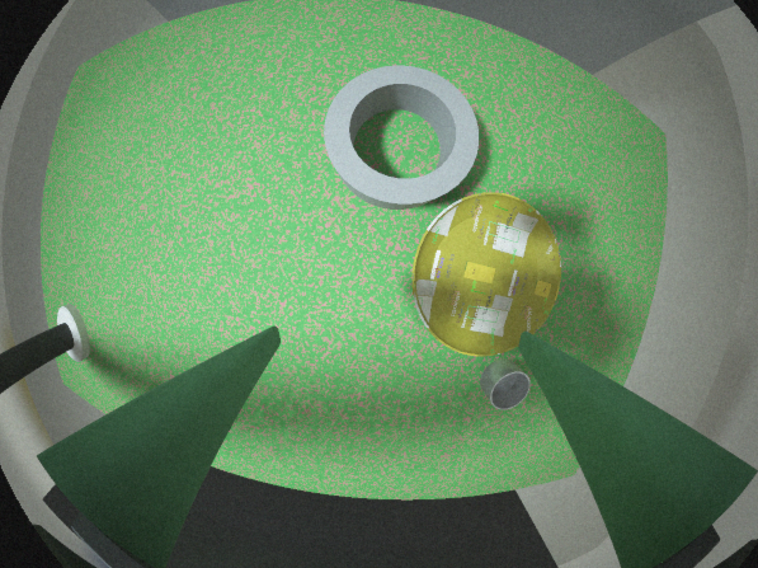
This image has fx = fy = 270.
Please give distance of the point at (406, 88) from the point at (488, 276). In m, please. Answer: 0.175
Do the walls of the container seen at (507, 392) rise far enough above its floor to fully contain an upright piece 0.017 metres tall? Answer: Yep.
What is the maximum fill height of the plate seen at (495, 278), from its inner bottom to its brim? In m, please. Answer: 0.015
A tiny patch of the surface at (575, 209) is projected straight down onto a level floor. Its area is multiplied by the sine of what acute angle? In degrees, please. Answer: 90
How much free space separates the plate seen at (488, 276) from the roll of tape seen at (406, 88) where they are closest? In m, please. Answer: 0.011
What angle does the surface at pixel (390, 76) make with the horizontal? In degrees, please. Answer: 1
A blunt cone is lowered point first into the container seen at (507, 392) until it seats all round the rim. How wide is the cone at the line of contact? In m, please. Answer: 0.042
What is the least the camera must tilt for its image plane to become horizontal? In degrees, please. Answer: 11
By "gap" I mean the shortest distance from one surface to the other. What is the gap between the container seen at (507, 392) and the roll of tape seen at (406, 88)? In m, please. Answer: 0.172
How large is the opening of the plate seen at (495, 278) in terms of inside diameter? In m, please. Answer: 0.144
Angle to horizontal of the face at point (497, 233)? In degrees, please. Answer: 0
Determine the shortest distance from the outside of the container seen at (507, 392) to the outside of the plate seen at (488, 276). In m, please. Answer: 0.019
